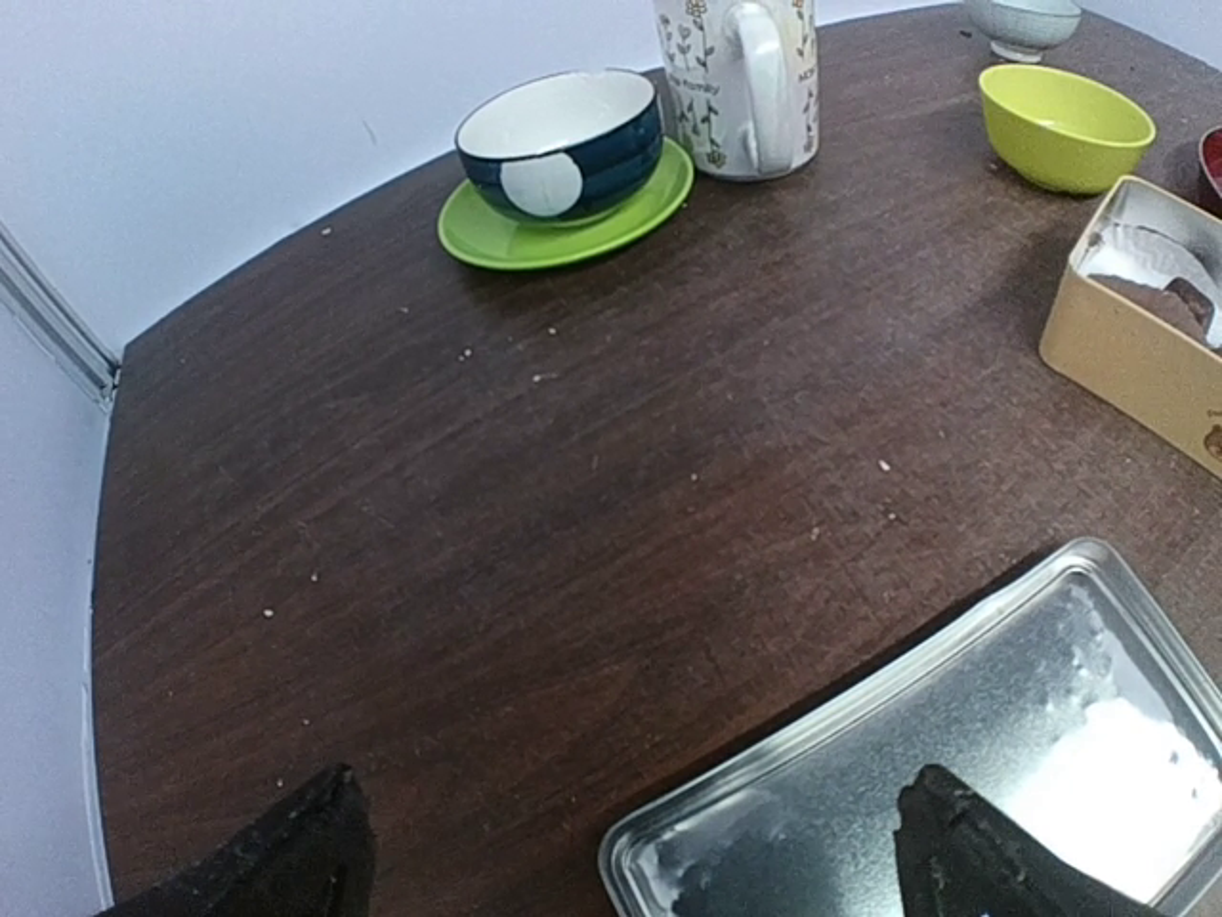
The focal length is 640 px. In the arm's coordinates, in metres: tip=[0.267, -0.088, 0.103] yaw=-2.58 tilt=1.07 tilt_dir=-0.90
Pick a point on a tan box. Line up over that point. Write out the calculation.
Tan box: pixel (1100, 342)
Going straight down, the gripper lands at: (694, 843)
Error right in the picture ≈ 0.175 m
Error up in the picture ≈ 0.151 m
Picture right, in the arm's axes = (cos(yaw), sin(yaw)) = (cos(-2.58), sin(-2.58)) = (-0.846, -0.533)
Picture up, in the arm's axes = (-sin(yaw), cos(yaw)) = (0.533, -0.846)
Move = error right × picture right + error up × picture up = 0.175 × (-0.846, -0.533) + 0.151 × (0.533, -0.846) = (-0.068, -0.221) m
Target = tip + move = (0.267, -0.088) + (-0.068, -0.221) = (0.199, -0.309) m
Length of the move = √((-0.068)² + (-0.221)²) = 0.231 m
Lined up to begin with (within 0.02 m)? 0.231 ≥ 0.02, so no
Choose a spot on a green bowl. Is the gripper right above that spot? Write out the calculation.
Green bowl: pixel (1033, 132)
Going straight down, the gripper lands at: (694, 843)
Error right in the picture ≈ 0.212 m
Error up in the picture ≈ 0.296 m
Picture right, in the arm's axes = (cos(yaw), sin(yaw)) = (cos(-2.58), sin(-2.58)) = (-0.846, -0.533)
Picture up, in the arm's axes = (-sin(yaw), cos(yaw)) = (0.533, -0.846)
Move = error right × picture right + error up × picture up = 0.212 × (-0.846, -0.533) + 0.296 × (0.533, -0.846) = (-0.022, -0.363) m
Target = tip + move = (0.267, -0.088) + (-0.022, -0.363) = (0.245, -0.451) m
Length of the move = √((-0.022)² + (-0.363)²) = 0.364 m
Lined up (within 0.02 m)? 0.364 ≥ 0.02, so no
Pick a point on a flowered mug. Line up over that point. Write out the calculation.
Flowered mug: pixel (739, 56)
Going straight down, the gripper lands at: (694, 843)
Error right in the picture ≈ 0.054 m
Error up in the picture ≈ 0.315 m
Picture right, in the arm's axes = (cos(yaw), sin(yaw)) = (cos(-2.58), sin(-2.58)) = (-0.846, -0.533)
Picture up, in the arm's axes = (-sin(yaw), cos(yaw)) = (0.533, -0.846)
Move = error right × picture right + error up × picture up = 0.054 × (-0.846, -0.533) + 0.315 × (0.533, -0.846) = (0.122, -0.295) m
Target = tip + move = (0.267, -0.088) + (0.122, -0.295) = (0.389, -0.383) m
Length of the move = √(0.122² + (-0.295)²) = 0.319 m
Lined up to begin with (within 0.02 m)? 0.319 ≥ 0.02, so no
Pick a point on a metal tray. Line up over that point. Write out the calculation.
Metal tray: pixel (1062, 696)
Going straight down, the gripper lands at: (694, 843)
Error right in the picture ≈ 0.119 m
Error up in the picture ≈ 0.029 m
Picture right, in the arm's axes = (cos(yaw), sin(yaw)) = (cos(-2.58), sin(-2.58)) = (-0.846, -0.533)
Picture up, in the arm's axes = (-sin(yaw), cos(yaw)) = (0.533, -0.846)
Move = error right × picture right + error up × picture up = 0.119 × (-0.846, -0.533) + 0.029 × (0.533, -0.846) = (-0.085, -0.088) m
Target = tip + move = (0.267, -0.088) + (-0.085, -0.088) = (0.182, -0.176) m
Length of the move = √((-0.085)² + (-0.088)²) = 0.122 m
Lined up to begin with (within 0.02 m)? 0.122 ≥ 0.02, so no
